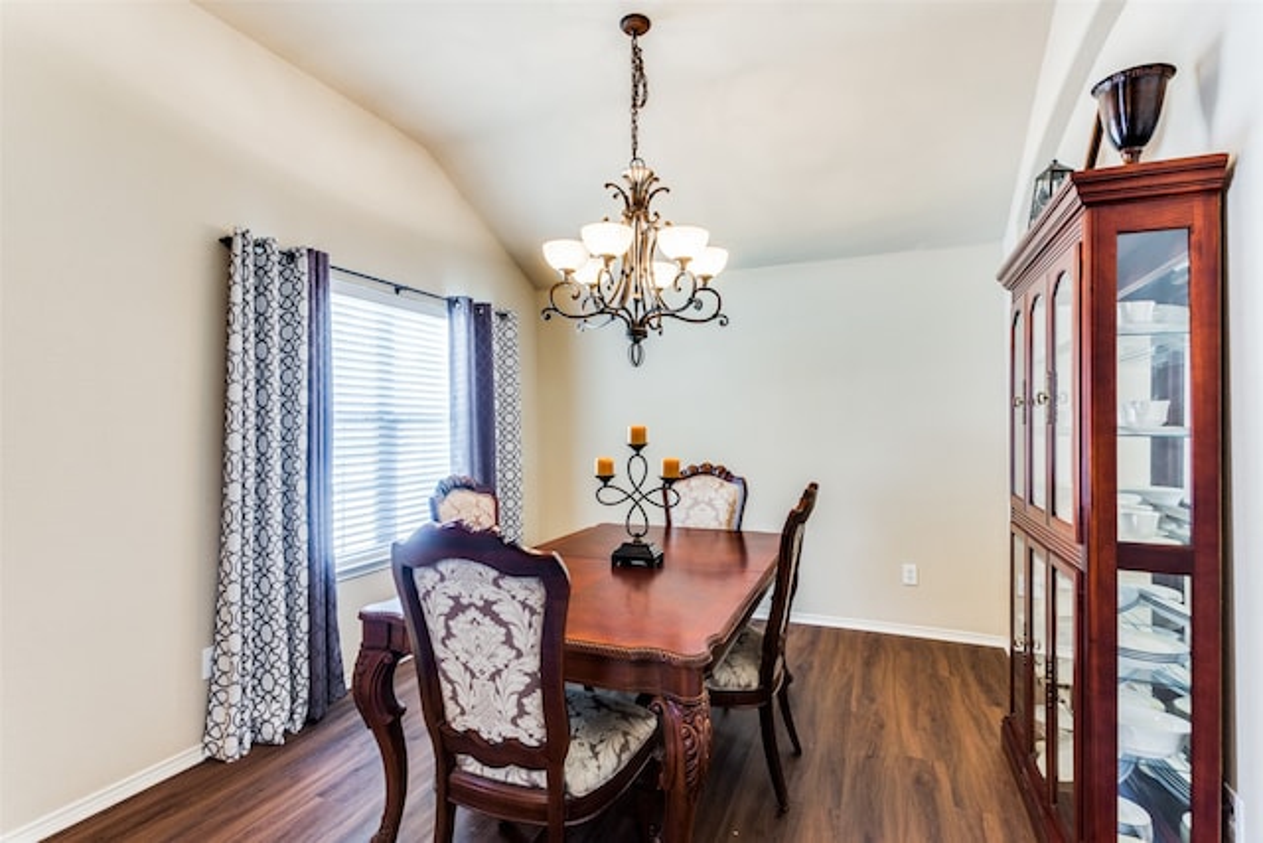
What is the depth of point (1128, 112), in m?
1.53
